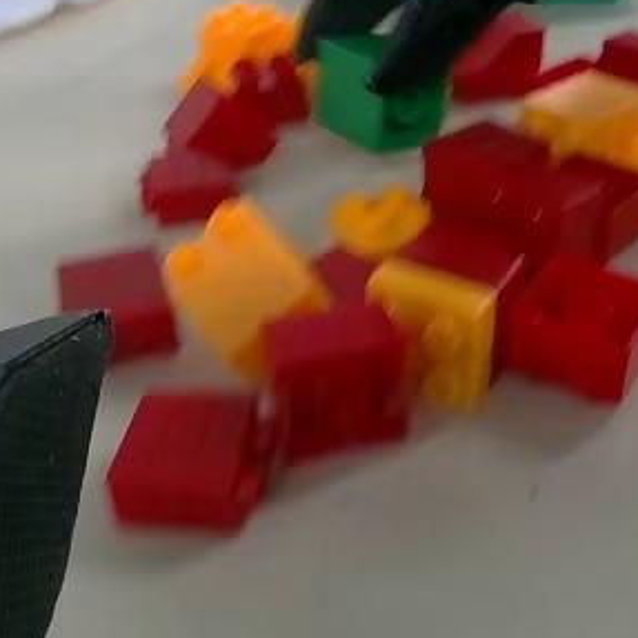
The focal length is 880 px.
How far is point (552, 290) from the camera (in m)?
0.227
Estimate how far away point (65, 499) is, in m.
0.087
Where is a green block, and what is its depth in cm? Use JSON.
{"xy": [379, 123], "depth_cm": 33.5}
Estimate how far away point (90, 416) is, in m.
0.096
